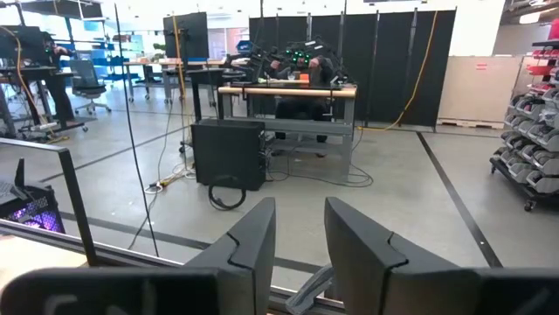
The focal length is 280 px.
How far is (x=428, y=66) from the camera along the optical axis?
159.52 inches

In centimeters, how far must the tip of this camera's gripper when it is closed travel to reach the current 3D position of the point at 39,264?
38.4

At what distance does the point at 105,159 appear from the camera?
3150mm

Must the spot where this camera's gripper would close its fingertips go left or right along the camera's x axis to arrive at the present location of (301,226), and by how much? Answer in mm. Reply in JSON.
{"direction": "right", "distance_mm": 160}

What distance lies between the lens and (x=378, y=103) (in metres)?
4.275

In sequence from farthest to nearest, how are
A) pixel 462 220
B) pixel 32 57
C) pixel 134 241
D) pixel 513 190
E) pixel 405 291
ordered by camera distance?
pixel 32 57 → pixel 513 190 → pixel 462 220 → pixel 134 241 → pixel 405 291

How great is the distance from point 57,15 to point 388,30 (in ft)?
15.505

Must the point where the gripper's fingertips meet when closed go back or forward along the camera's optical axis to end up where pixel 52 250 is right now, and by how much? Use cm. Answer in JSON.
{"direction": "forward", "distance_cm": 25.2}

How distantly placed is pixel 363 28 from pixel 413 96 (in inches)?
48.87

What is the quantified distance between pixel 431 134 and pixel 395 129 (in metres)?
0.506

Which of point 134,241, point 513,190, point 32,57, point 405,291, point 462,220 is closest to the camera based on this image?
point 405,291

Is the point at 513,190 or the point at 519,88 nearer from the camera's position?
the point at 513,190

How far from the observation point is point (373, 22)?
392.8 cm

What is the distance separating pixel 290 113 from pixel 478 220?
5.866 feet

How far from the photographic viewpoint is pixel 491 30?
3861mm

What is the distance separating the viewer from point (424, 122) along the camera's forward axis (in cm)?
430.3

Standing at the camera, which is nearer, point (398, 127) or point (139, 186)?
point (139, 186)

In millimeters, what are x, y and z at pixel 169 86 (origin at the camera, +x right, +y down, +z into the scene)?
(-1846, -1256, 4794)

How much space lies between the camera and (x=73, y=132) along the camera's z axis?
4045mm

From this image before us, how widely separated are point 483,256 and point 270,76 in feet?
7.801

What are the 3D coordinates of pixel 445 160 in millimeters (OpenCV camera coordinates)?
(1918, 5, 3231)

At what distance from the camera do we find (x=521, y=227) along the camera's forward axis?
202.0 cm

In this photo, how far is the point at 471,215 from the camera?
2.172m

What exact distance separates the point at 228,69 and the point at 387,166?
6.482 ft

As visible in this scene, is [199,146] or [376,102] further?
[376,102]

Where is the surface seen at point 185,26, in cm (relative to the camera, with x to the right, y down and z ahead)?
(-92.5, -132.9, 280.4)

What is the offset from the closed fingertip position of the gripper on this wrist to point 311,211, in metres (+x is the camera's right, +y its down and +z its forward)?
(0.253, 0.390, 2.152)
